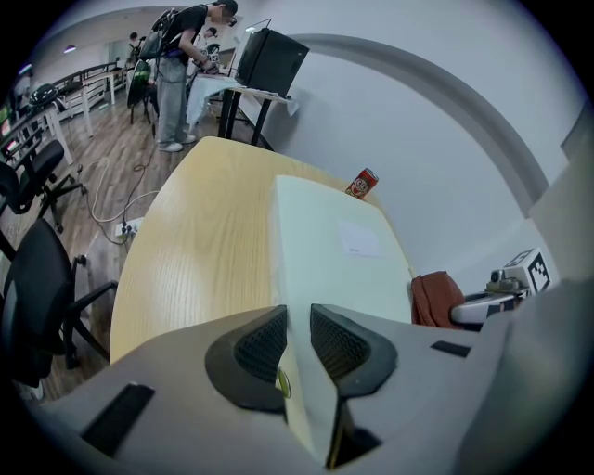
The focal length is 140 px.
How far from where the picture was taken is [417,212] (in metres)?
0.710

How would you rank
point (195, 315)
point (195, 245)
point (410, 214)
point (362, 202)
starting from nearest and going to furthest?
point (195, 315), point (195, 245), point (362, 202), point (410, 214)

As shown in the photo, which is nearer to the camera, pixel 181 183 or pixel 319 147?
pixel 181 183

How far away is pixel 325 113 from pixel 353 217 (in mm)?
1337

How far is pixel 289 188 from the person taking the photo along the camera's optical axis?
18.0 centimetres

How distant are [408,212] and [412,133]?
0.511m

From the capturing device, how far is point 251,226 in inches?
7.68

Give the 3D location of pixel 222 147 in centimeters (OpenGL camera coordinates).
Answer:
(-17.6, 21.0, -27.1)

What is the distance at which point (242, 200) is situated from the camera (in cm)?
21.4

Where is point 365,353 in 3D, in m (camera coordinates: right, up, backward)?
(0.033, -0.058, -0.053)

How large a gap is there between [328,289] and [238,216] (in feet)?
0.513

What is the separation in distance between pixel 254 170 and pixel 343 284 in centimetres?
26.8

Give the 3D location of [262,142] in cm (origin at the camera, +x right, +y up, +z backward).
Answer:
(-52.3, 138.7, -179.4)

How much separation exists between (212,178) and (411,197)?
1.007 meters

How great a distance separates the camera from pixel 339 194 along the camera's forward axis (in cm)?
22.6

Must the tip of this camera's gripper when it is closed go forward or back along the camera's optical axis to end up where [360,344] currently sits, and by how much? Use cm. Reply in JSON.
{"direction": "back", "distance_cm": 5.1}

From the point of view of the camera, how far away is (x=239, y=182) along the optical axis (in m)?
0.234

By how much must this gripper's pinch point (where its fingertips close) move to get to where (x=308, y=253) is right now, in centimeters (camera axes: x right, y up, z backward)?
(0.3, 3.6, -3.3)

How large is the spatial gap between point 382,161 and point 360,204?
845 mm

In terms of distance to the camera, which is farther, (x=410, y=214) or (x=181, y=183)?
(x=410, y=214)

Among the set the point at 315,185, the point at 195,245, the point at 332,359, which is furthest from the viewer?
the point at 315,185

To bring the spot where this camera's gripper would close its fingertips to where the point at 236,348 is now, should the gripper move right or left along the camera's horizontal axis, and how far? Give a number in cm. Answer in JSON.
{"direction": "left", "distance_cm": 3.7}

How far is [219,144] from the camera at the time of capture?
0.272m

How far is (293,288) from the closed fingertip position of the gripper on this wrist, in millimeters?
20

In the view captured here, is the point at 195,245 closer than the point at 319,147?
Yes

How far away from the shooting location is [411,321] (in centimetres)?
14.9

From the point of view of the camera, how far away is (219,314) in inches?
4.81
